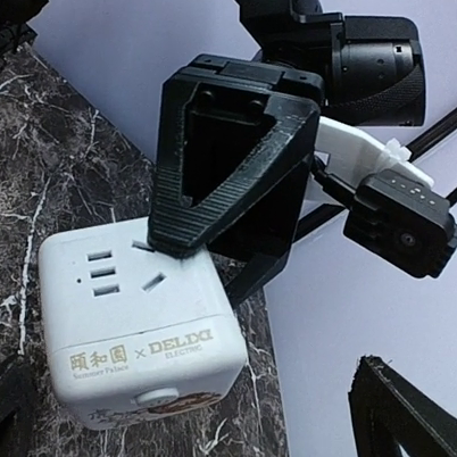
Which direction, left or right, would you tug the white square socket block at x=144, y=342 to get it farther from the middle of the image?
left
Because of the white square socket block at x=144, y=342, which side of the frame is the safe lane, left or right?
right
